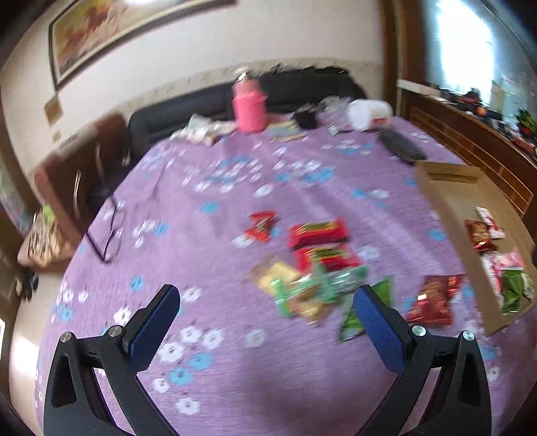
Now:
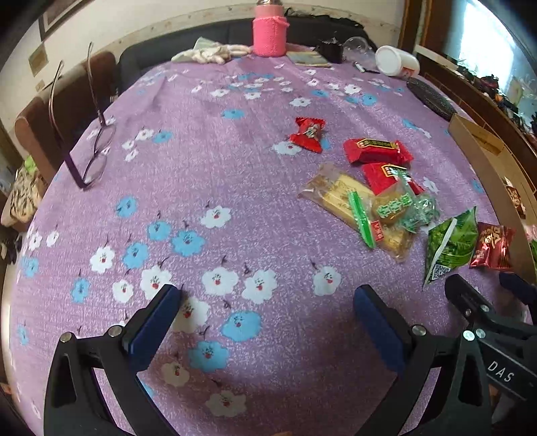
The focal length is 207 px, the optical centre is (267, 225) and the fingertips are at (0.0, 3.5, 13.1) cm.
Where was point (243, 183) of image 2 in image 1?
[210, 271]
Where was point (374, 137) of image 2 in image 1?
[317, 218]
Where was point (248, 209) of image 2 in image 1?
[211, 289]
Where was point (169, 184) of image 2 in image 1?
[165, 269]
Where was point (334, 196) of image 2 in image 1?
[268, 280]
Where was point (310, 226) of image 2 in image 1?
[248, 302]
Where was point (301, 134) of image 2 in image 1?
[255, 228]
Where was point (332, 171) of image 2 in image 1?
[268, 261]
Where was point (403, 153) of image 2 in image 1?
[341, 229]
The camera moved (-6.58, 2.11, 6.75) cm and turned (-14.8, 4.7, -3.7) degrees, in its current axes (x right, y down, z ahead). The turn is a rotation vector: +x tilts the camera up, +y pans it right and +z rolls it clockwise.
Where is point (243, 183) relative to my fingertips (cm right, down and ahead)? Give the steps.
Match in image 1: (210, 271)
Lens distortion: small
With the camera's turn undone = (210, 271) rotated by (14.8, -4.7, 3.7) degrees = (191, 213)
Disparity in x = 191 - 243 = -52 px
Pixels from centre = 191 - 267 = -76 px
Depth = (focal length * move right - pixels from centre * move ahead) / disparity = (207 * (-6.58) - (-76) * 6.75) / (-52) = (-1362.06 - (-513)) / (-52) = -849.06 / (-52) = 16.3 cm
Right of the camera = (x - centre x) * depth / focal length = (243 - 267) * 16.3 / 207 = -1.9 cm
Down from the camera = (y - centre y) * depth / focal length = (183 - 225) * 16.3 / 207 = -3.3 cm
From the fingertips = (right, down, depth) - fingertips = (-1.9, -3.3, 16.3) - (0.0, 3.5, 13.1) = (-1.9, -6.8, 3.2) cm
Between the fingers? no
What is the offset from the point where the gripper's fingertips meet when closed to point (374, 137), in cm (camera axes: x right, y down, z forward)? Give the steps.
Match in image 1: (317, 218)
Lens distortion: too large to triangulate
Depth by eye: about 18.8 cm
Right of the camera: about 11.7 cm
Down from the camera: about -9.6 cm
From the fingertips = (right, down, depth) - fingertips = (11.7, -9.6, 18.8) - (0.0, 3.5, 13.1) = (11.7, -13.1, 5.7) cm
Between the fingers? no
